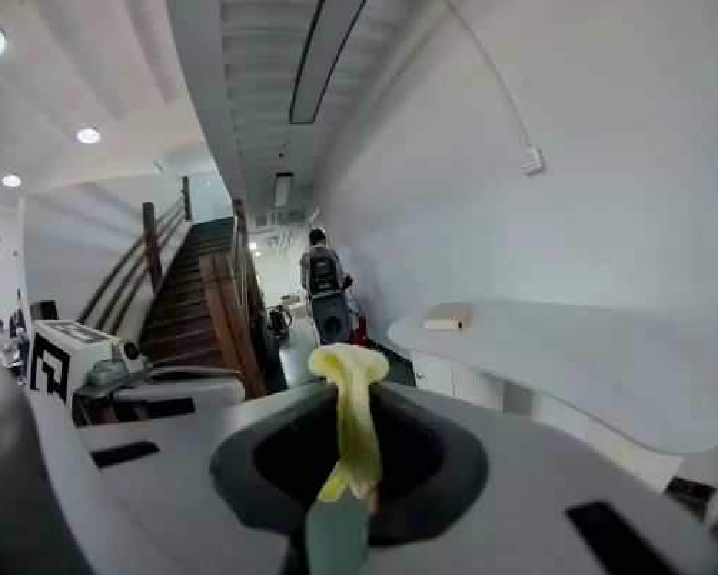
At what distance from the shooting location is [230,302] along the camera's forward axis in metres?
1.070

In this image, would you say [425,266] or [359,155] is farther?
[359,155]

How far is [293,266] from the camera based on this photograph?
14.205 ft

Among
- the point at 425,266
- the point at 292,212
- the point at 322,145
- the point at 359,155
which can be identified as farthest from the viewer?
the point at 292,212

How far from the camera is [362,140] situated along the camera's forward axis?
66.35 inches

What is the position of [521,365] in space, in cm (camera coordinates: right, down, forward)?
(41.0, 20.3, 46.0)

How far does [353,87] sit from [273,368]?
3.034 meters

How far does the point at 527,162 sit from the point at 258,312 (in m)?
2.761

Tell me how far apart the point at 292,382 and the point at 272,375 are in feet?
1.092

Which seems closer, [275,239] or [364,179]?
[364,179]

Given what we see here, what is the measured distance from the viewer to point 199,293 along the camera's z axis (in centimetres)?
243.9

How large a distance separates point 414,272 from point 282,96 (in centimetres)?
180.1

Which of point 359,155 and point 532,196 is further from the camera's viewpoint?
point 359,155

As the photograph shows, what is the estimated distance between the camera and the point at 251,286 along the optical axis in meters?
2.947

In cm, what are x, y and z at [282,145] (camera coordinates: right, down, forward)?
(-87.3, -160.6, 208.3)

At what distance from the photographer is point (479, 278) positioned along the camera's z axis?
1.045 meters

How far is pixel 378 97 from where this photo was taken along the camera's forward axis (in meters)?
1.301

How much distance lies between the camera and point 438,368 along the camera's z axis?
0.775 metres

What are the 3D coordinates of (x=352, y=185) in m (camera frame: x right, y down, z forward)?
(-0.067, -1.054, 2.083)

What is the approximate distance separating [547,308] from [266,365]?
2.631 meters

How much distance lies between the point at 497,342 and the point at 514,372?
0.568 ft

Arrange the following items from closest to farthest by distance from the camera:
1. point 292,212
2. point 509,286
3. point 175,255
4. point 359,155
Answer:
point 509,286
point 359,155
point 175,255
point 292,212

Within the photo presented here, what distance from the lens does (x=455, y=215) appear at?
108.0cm
